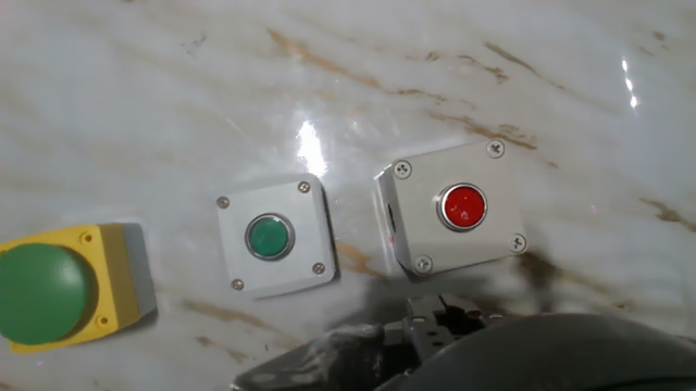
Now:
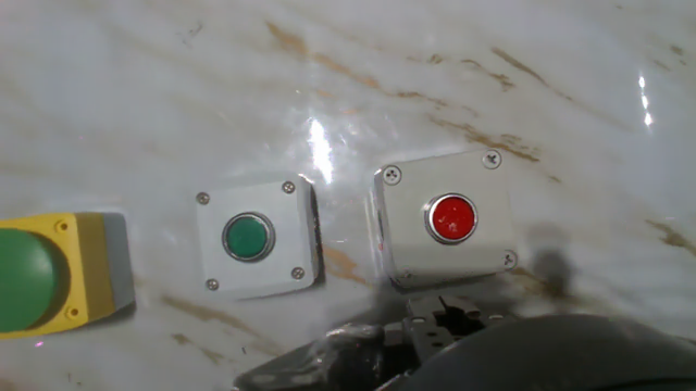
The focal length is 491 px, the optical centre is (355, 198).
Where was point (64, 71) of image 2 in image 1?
[72, 87]
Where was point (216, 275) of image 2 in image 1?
[241, 275]
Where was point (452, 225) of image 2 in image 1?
[464, 213]
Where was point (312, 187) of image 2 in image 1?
[322, 185]
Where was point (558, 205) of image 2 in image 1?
[557, 189]
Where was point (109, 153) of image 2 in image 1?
[122, 165]
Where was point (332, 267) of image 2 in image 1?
[346, 262]
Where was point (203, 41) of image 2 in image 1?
[207, 52]
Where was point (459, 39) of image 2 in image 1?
[454, 36]
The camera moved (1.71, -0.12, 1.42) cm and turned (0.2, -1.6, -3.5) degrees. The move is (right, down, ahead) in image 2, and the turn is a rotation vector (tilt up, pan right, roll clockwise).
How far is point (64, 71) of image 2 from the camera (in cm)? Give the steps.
Same point in image 1: (72, 87)
Lens distortion: small
Corrected for the turn = (72, 87) rotated by (-0.2, 1.6, 3.5) degrees = (97, 74)
Shift in x = 97 - 64 = 33 px
Pixels from centre = 97 - 355 = -258 px
Depth = (focal length * move right - pixels from centre * move ahead) / shift = (491 * 1.71 - (-258) * 1.42) / 33 = (839.61 - (-366.36)) / 33 = 1205.97 / 33 = 36.5 cm
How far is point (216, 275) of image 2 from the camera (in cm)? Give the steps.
Same point in image 1: (241, 275)
Lens distortion: small
Corrected for the turn = (241, 275) rotated by (-0.2, 1.6, 3.5) degrees = (251, 270)
Shift in x = 251 - 216 = 35 px
Pixels from centre = 251 - 355 = -104 px
Depth = (focal length * move right - pixels from centre * move ahead) / shift = (491 * 1.71 - (-104) * 1.42) / 35 = (839.61 - (-147.68)) / 35 = 987.29 / 35 = 28.2 cm
